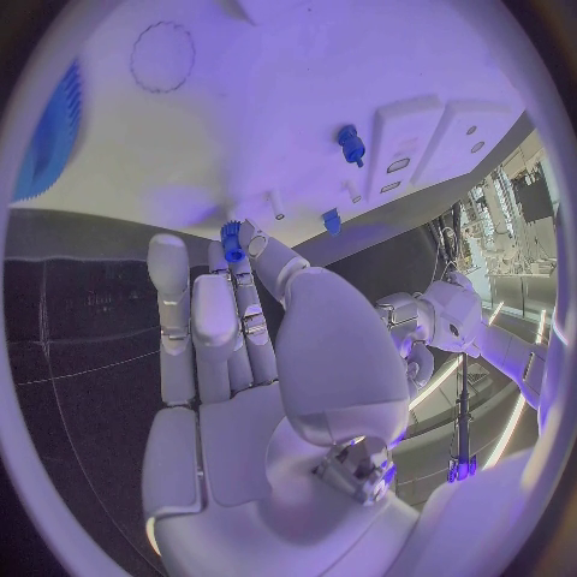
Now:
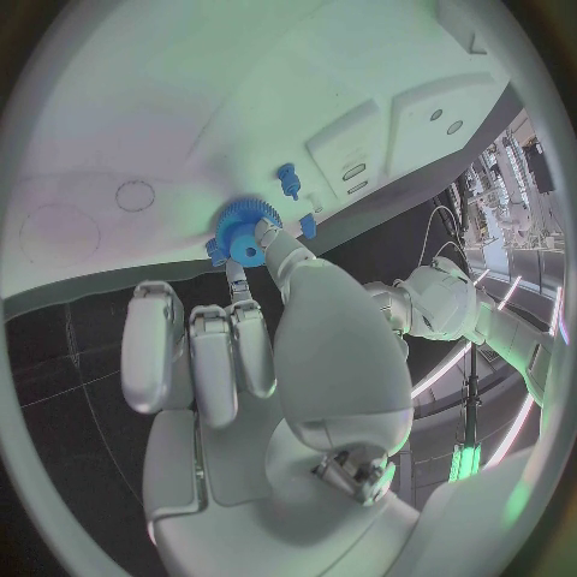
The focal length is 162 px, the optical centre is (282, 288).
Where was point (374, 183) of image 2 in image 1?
[403, 188]
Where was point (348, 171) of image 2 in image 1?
[394, 162]
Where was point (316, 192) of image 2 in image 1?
[356, 181]
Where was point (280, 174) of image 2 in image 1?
[342, 137]
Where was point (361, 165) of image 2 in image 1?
[406, 159]
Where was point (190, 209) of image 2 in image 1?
[227, 138]
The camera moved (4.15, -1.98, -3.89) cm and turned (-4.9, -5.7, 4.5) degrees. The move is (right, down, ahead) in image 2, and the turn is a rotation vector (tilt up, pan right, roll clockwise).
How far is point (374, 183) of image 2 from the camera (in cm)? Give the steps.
Match in image 1: (403, 188)
Lens distortion: too large to triangulate
Depth by eye ≈ 17.0 cm
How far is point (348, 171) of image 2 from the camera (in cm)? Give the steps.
Match in image 1: (394, 162)
Lens distortion: too large to triangulate
Depth by eye ≈ 12.7 cm
